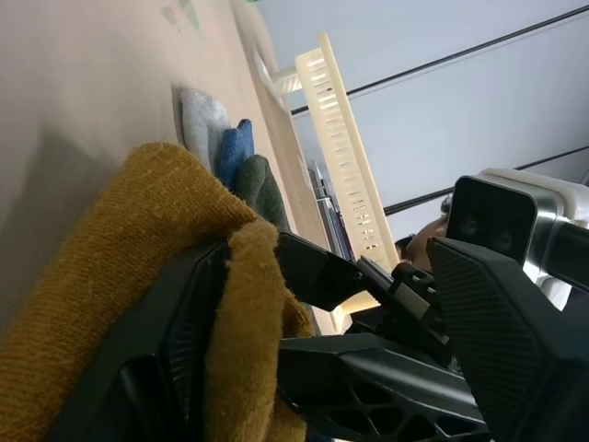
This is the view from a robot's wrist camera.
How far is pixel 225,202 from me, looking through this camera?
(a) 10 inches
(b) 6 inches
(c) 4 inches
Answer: (c)
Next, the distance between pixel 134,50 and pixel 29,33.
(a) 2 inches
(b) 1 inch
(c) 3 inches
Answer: (c)
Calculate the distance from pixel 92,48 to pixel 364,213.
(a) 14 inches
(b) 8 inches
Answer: (a)
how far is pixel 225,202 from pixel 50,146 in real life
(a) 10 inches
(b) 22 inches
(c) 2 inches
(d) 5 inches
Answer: (c)
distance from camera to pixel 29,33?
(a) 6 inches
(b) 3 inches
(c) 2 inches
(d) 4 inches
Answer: (d)
